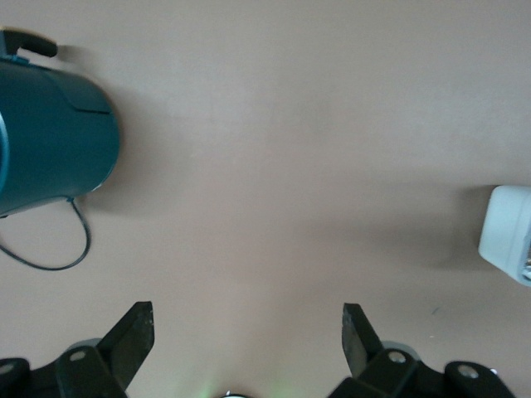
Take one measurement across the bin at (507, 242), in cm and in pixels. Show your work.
Actual span: about 14.7 cm
Edges: (504, 186), (504, 272)
Span in the image = 272 - 186 = 86 px
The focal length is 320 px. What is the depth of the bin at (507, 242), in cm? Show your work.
Distance from the camera = focal length * actual span / span in the image = 320 * 14.7 / 86 = 54.7 cm
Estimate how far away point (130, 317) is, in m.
0.13
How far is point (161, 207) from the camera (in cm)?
62.6
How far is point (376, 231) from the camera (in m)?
0.61
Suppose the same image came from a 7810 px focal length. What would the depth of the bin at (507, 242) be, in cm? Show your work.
Distance from the camera = focal length * actual span / span in the image = 7810 * 14.7 / 86 = 1335.0 cm
